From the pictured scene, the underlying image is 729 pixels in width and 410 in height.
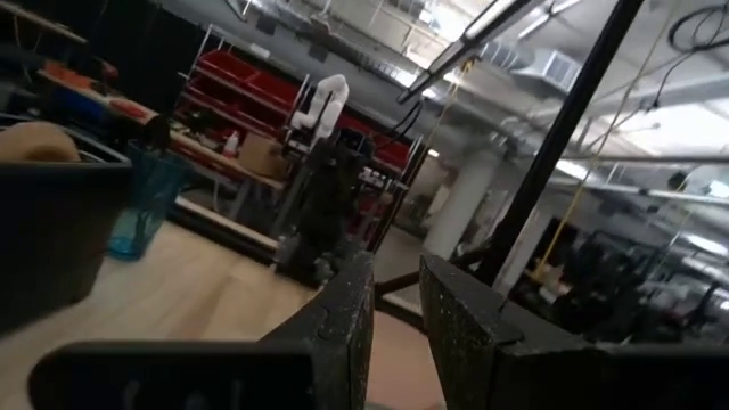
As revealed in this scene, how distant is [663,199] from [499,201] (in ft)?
6.095

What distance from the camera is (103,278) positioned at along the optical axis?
0.453 m

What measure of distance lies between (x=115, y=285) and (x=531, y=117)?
482.9 cm

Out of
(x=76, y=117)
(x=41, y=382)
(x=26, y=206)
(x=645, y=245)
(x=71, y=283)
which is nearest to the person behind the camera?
(x=41, y=382)

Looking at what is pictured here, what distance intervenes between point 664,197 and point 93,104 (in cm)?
574.1

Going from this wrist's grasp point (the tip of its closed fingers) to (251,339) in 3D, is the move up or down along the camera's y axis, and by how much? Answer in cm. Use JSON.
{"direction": "down", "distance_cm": 15.3}

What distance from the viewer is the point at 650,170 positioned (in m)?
4.179

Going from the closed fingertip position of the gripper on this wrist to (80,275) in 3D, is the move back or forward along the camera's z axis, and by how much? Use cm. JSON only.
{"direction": "forward", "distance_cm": 26.6}

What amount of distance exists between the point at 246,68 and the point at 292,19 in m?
1.075

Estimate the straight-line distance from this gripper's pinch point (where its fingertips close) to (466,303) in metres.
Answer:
0.038

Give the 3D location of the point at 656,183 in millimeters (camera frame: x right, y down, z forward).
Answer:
(3478, -295, 4381)

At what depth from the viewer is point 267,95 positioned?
4.054m

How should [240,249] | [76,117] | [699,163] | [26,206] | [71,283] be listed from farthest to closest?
1. [699,163]
2. [76,117]
3. [240,249]
4. [71,283]
5. [26,206]

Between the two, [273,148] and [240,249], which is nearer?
[240,249]

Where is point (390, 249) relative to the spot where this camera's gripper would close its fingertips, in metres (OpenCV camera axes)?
(0.300, 0.535, 4.832)

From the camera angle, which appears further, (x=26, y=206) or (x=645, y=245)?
(x=645, y=245)

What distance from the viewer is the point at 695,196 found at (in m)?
3.981

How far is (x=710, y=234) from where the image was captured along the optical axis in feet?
13.437

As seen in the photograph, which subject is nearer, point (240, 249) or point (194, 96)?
point (240, 249)

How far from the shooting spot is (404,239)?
5011mm

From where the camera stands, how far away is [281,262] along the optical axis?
0.763 meters

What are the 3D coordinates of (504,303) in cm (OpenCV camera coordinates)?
(2.8, 1.9, 7.4)

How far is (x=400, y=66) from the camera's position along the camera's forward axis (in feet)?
15.499

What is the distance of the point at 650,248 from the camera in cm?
429.8

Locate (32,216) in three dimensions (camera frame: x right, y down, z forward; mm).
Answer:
(-265, 7, 289)

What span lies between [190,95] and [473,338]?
4.582 m

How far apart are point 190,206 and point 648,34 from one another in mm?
3532
